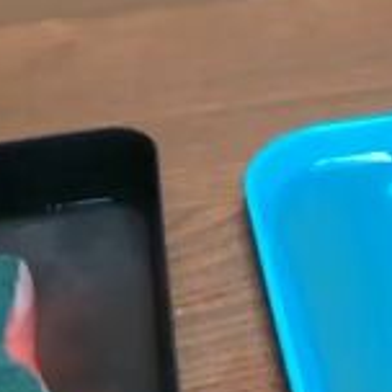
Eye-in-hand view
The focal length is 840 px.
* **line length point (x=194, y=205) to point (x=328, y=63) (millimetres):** 154
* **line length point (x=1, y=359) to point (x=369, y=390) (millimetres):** 131
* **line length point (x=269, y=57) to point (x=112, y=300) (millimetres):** 227
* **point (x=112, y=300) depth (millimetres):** 355
